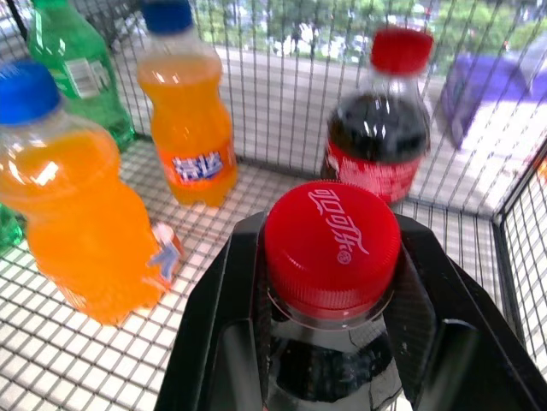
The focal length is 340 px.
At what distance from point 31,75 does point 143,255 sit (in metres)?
0.116

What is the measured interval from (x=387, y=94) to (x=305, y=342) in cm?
14.6

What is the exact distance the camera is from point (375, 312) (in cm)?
7.4

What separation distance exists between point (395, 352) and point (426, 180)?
0.275 metres

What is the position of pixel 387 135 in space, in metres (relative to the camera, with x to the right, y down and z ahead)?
(0.064, -0.037, 0.182)

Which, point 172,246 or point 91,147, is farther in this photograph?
point 172,246

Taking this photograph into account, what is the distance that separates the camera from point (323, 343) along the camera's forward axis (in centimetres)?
8.2

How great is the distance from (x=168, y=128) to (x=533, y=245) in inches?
11.73

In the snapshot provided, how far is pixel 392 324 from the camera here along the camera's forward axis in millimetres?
78

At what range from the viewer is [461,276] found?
66 mm

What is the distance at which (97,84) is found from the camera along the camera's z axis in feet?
1.018

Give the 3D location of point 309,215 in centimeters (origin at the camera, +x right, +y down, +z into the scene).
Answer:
(0.9, 0.2, 7.7)

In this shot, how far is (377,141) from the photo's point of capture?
0.183 m

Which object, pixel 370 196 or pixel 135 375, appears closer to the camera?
pixel 370 196

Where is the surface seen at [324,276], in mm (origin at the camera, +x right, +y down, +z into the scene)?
(11, 14, 67)

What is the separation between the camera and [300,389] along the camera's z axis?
3.68 inches

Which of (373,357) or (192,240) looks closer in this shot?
(373,357)

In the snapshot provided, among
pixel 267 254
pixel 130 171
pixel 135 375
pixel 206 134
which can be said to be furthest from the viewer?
pixel 130 171

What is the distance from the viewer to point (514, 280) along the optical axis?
246 millimetres

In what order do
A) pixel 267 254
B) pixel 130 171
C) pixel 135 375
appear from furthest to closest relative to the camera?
1. pixel 130 171
2. pixel 135 375
3. pixel 267 254

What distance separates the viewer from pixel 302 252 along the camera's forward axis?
71mm

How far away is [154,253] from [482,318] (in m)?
0.200

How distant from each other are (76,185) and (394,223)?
145mm
